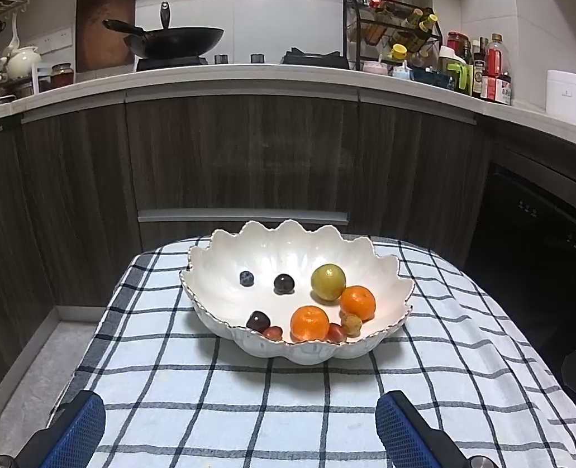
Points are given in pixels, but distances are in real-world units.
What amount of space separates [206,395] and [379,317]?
0.763 ft

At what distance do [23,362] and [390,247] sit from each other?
1.086 metres

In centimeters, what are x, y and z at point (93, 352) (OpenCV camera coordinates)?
(-22.0, 12.9, 32.7)

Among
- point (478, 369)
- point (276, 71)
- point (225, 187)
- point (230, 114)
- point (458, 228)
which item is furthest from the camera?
point (458, 228)

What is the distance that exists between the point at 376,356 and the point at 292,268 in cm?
20.1

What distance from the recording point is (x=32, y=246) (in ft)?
2.895

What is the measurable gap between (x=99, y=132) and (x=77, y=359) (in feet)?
2.358

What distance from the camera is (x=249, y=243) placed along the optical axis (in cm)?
52.1

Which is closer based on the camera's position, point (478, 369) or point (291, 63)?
point (478, 369)

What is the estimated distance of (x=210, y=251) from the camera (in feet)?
1.527

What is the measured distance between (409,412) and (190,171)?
868 millimetres

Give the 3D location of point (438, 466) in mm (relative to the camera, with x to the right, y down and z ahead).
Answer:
(40, 54, 64)

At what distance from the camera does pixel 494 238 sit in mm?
850

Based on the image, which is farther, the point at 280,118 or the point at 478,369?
the point at 280,118

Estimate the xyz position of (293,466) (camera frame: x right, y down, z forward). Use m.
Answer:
(0.010, 0.190, 0.237)

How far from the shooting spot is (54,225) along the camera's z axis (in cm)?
89.2

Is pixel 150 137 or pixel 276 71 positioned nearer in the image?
pixel 276 71

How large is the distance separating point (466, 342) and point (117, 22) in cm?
102.8

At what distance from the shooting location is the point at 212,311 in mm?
395

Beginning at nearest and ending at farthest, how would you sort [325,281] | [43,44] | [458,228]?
[325,281] → [458,228] → [43,44]

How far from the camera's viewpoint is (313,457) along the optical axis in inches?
9.72

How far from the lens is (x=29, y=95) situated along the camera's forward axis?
1020mm

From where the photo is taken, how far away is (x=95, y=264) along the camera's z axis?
0.963 metres
